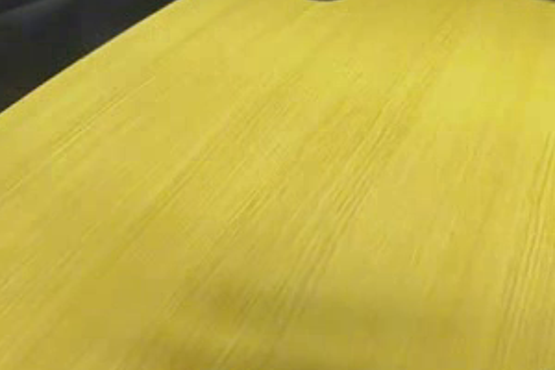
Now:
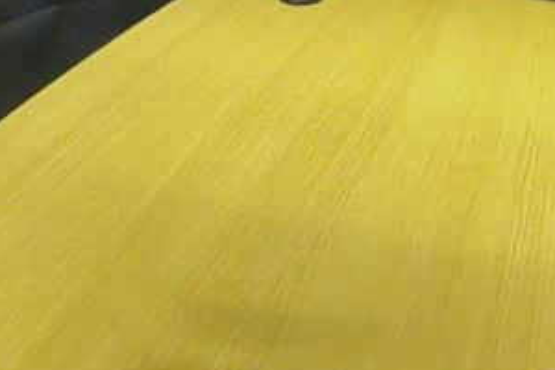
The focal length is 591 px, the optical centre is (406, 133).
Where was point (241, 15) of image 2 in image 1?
[262, 8]
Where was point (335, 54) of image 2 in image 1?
[355, 52]
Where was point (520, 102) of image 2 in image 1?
[542, 109]
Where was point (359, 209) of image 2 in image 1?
[372, 213]
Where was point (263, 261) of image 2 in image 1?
[270, 263]
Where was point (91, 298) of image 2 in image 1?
[92, 292]
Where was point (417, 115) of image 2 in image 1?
[436, 118]
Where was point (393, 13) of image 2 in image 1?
[416, 13]
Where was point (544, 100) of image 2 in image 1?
out of view
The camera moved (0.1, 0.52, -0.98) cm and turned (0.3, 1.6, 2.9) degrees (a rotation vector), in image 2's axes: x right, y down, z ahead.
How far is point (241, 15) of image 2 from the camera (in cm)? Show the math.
Same point in image 1: (262, 8)
Lens distortion: too large to triangulate
Depth ≈ 63.4 cm
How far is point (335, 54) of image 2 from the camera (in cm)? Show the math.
Same point in image 1: (355, 52)
Lens distortion: too large to triangulate
Depth ≈ 57.4 cm
